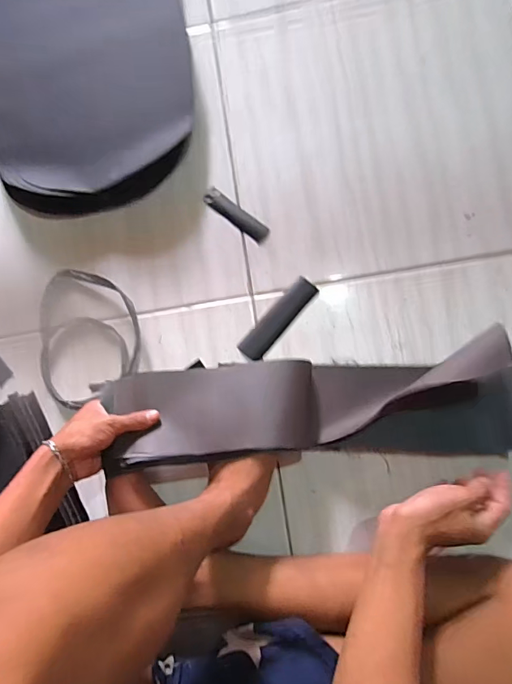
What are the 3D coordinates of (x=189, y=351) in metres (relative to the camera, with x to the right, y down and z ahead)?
(-0.093, 0.016, 0.588)

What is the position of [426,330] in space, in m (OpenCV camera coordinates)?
(0.212, -0.011, 0.586)

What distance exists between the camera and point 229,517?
0.420 m

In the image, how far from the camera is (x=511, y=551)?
1.724 ft

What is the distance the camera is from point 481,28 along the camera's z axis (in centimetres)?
65.4

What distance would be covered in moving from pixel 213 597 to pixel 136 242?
46.1 centimetres

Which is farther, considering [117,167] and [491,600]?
[117,167]

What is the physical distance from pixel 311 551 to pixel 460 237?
44.1 cm

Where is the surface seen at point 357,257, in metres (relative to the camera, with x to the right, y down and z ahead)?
(0.128, -0.106, 0.609)

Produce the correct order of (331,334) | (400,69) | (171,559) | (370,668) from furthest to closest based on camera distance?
1. (400,69)
2. (331,334)
3. (370,668)
4. (171,559)

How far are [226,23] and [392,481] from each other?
2.184 feet

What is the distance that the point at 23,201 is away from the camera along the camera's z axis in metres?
0.610

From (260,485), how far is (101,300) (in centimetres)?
32.0

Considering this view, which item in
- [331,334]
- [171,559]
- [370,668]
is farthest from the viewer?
[331,334]

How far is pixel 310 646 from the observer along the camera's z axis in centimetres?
43.6

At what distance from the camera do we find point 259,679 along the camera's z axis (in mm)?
425

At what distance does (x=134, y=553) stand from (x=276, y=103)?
60.8 cm

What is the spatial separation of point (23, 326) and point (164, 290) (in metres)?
0.205

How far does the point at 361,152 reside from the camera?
2.079 feet

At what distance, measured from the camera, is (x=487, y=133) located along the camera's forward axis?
632 mm

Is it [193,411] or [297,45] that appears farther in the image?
[297,45]

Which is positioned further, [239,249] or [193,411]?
[239,249]

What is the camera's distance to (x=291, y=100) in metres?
0.645
